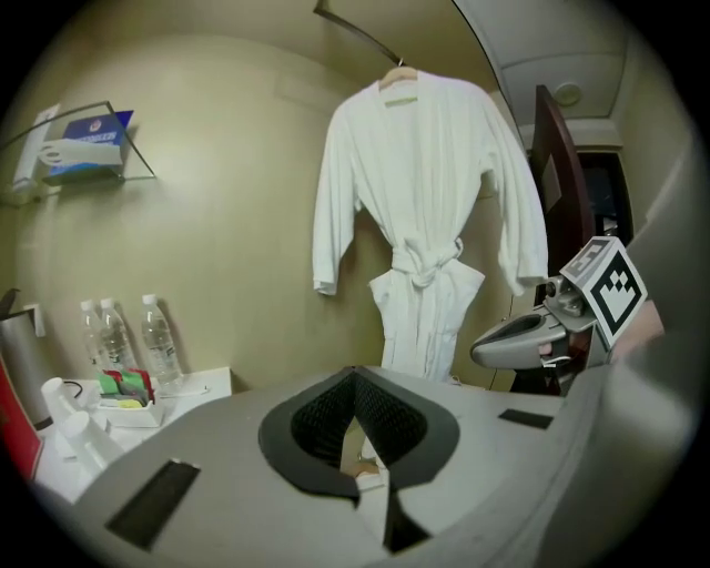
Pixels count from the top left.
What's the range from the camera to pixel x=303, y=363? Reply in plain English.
The estimated depth of pixel x=303, y=363 from the camera is 0.504 m.
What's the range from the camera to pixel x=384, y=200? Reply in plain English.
The estimated depth of pixel x=384, y=200 from the camera is 0.370 m.
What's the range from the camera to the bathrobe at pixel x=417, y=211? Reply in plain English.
The estimated depth of the bathrobe at pixel x=417, y=211 from the camera is 0.353 m.
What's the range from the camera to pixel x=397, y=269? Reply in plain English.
The estimated depth of pixel x=397, y=269 from the camera is 0.381 m.
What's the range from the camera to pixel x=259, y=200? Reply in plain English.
The estimated depth of pixel x=259, y=200 from the camera is 0.379 m.
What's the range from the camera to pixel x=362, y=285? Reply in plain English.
The estimated depth of pixel x=362, y=285 from the camera is 0.626 m.
